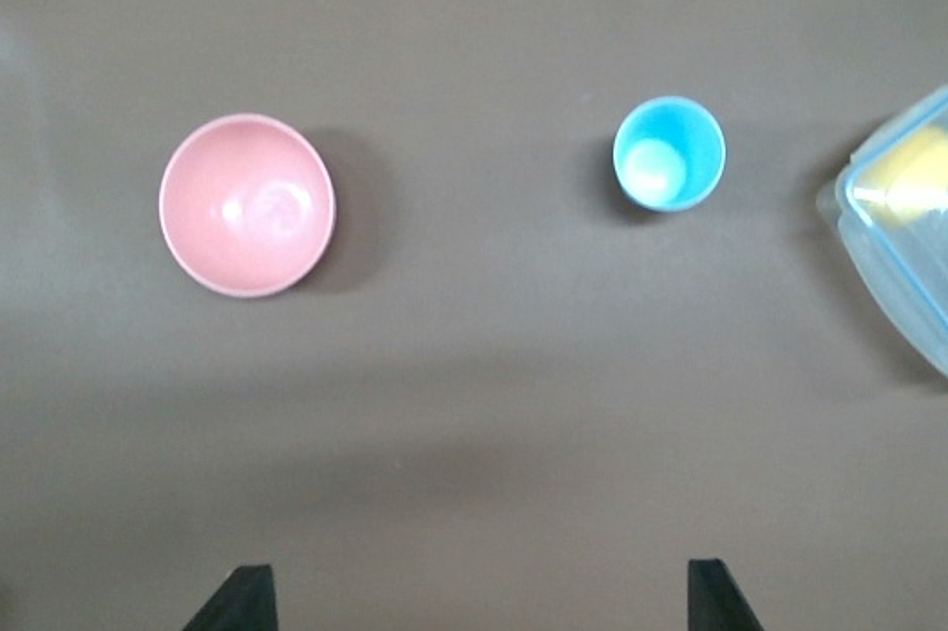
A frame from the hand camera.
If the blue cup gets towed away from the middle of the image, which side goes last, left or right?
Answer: left
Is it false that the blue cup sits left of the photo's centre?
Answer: yes
